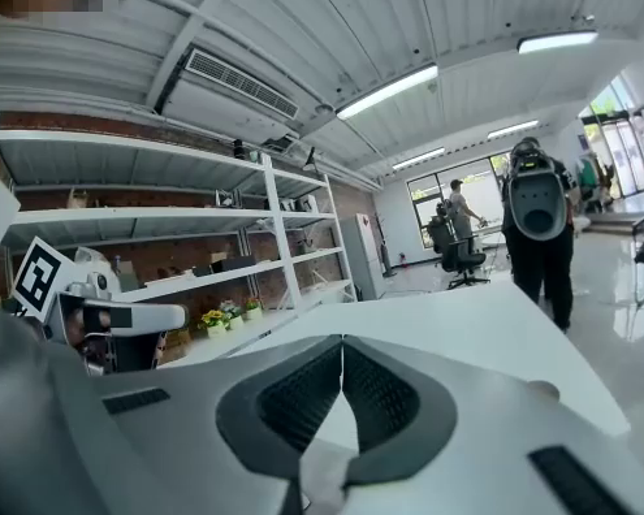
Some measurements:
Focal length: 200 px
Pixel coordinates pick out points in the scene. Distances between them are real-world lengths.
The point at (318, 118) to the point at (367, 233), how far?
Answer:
1.97 meters
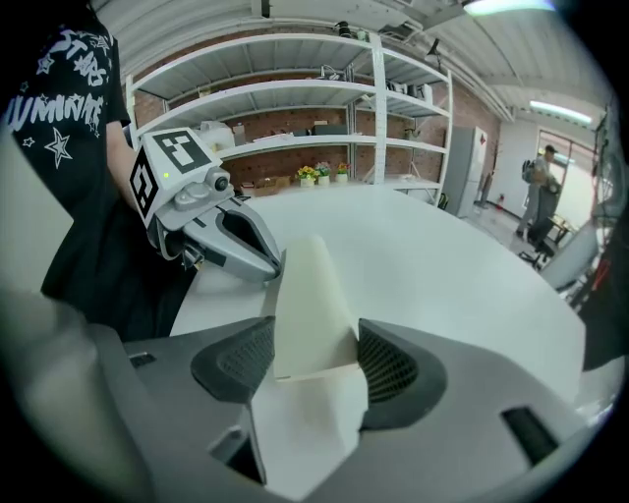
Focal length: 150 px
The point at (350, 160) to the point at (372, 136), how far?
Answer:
0.48 meters
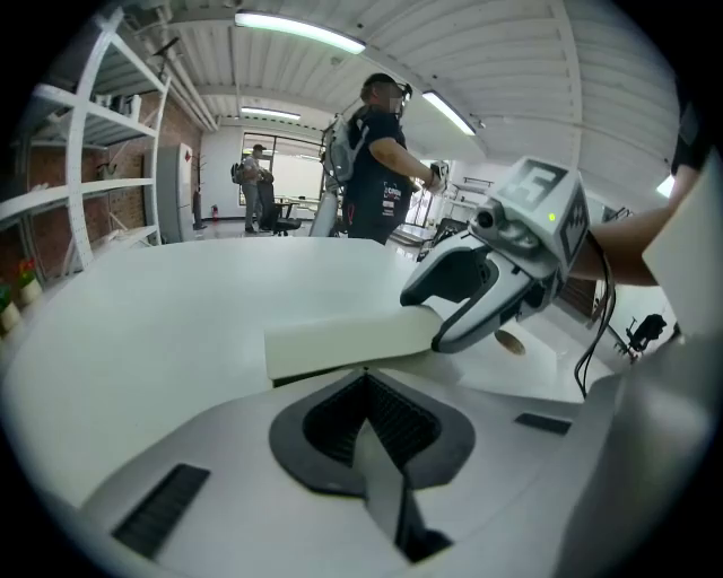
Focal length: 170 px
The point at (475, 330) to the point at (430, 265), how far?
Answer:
0.09 meters
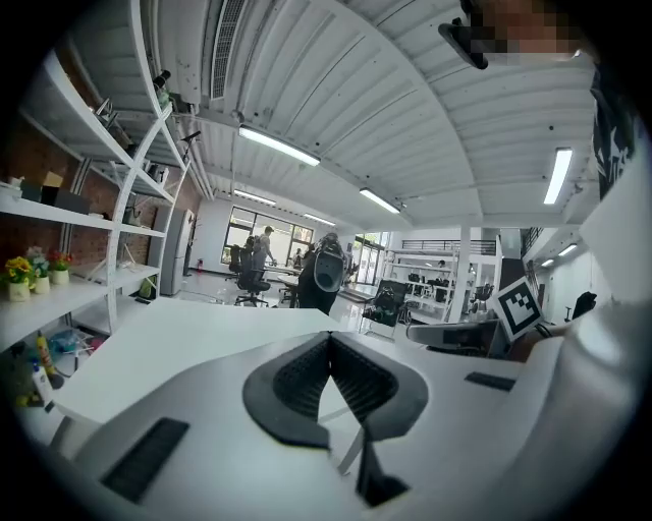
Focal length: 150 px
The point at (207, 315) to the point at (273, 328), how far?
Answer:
0.26 meters
